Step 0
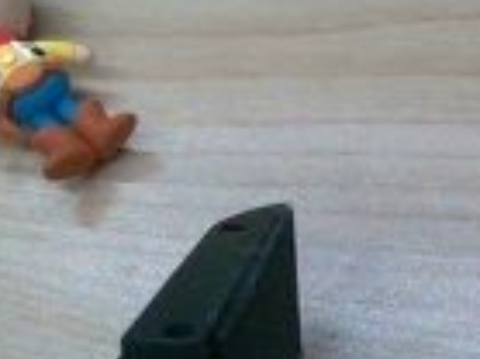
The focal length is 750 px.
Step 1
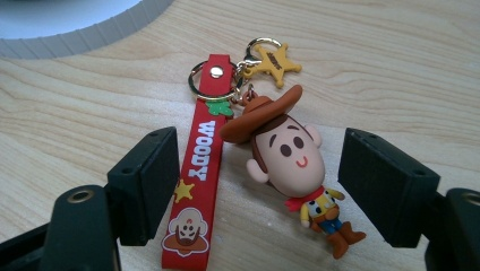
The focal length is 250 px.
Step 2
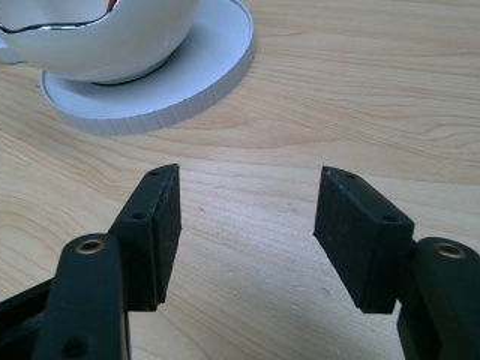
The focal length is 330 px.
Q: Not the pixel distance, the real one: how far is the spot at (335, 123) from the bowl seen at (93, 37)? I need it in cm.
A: 14.2 cm
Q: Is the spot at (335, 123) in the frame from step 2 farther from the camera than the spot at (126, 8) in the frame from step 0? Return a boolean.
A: true
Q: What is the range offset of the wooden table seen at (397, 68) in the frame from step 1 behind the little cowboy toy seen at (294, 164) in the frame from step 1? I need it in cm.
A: 5.1 cm
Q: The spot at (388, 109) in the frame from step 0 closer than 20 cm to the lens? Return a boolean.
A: true
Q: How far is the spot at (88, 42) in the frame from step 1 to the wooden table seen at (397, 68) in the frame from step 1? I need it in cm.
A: 18.6 cm
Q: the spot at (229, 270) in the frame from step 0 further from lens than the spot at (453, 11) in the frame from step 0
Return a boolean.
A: false
